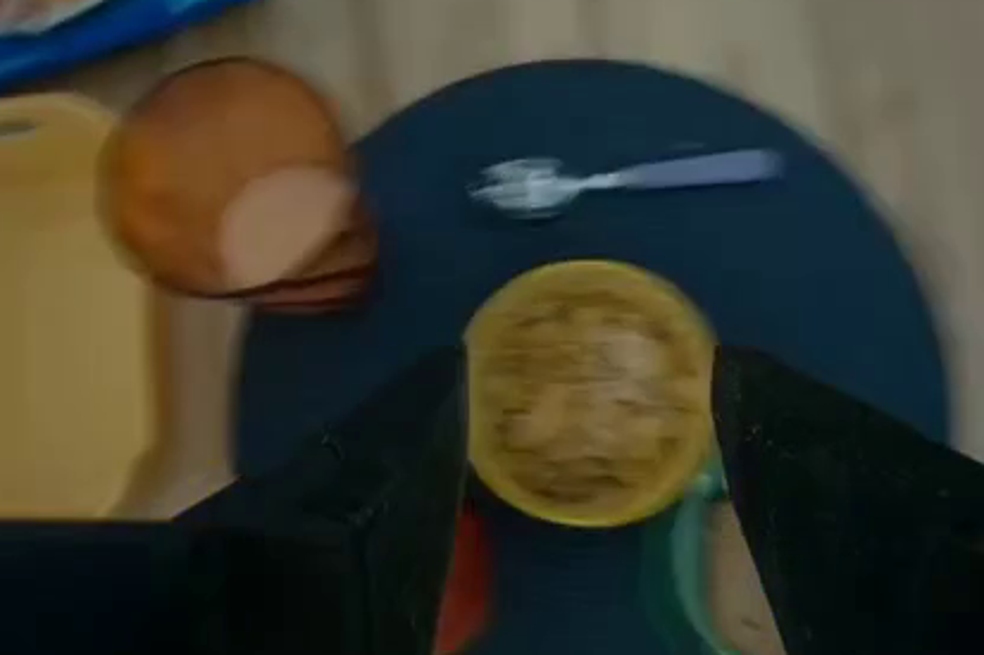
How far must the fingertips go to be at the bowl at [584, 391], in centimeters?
approximately 25.4cm
